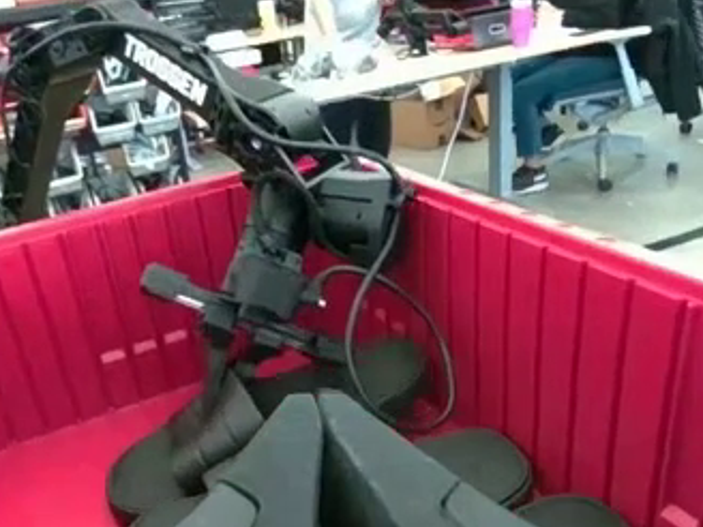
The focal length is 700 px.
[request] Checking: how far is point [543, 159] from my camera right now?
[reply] Estimated at 362.2 cm.
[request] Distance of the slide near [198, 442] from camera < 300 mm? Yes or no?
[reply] No
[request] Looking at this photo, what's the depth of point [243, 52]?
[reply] Around 276.7 cm.
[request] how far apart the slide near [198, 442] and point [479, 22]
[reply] Straight line: 284.3 cm.
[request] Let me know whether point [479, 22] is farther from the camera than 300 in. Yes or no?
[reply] No
